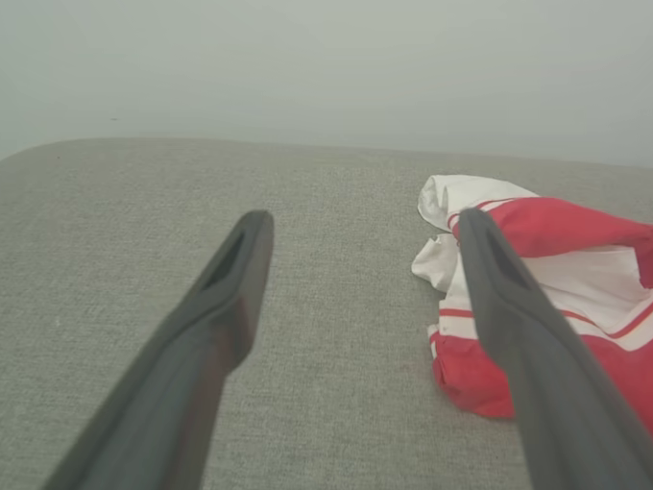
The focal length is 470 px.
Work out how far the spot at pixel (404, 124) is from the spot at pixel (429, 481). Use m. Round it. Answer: About 0.51 metres.
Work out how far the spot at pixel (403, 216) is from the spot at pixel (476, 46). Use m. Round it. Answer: About 0.33 metres.
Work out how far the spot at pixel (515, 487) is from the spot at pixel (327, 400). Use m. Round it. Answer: About 0.09 metres.
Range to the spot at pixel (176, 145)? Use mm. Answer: It's roughly 490 millimetres from the lens.
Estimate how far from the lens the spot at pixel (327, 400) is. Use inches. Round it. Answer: Its depth is about 10 inches.
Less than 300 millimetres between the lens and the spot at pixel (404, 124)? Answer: No.
